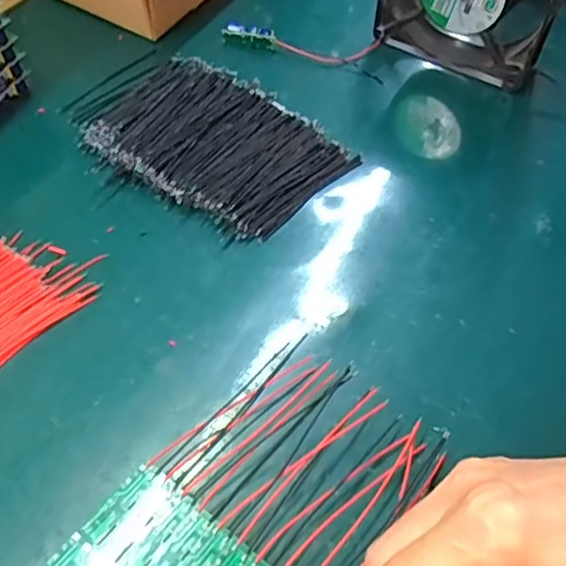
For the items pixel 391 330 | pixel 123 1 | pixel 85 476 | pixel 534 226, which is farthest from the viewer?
pixel 123 1

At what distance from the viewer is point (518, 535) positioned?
0.198 m

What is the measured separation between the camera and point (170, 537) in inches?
10.28

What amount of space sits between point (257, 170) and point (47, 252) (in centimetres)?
13.5

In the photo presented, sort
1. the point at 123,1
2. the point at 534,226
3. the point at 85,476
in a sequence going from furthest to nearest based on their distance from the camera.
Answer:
1. the point at 123,1
2. the point at 534,226
3. the point at 85,476

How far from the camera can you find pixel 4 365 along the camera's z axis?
321mm

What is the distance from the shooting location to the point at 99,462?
29.3 centimetres

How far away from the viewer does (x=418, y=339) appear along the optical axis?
332 mm

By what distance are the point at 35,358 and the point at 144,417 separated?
69 mm

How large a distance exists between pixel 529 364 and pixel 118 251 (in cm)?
23.8

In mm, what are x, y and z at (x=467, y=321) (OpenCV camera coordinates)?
(101, 21, 338)

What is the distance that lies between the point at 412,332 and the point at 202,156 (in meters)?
0.171

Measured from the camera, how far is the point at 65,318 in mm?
338

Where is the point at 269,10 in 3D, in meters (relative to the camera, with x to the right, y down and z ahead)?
(-0.011, -0.221, 0.501)

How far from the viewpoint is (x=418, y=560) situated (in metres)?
0.213

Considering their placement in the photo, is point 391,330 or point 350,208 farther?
point 350,208

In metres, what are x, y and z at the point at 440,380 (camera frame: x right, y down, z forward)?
(0.081, 0.050, 0.317)

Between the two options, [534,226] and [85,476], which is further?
[534,226]

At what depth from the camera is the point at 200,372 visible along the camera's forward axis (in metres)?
0.319

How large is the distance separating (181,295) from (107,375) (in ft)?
0.195

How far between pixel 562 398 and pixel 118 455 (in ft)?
0.729

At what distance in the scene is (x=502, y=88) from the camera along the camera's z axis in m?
0.451
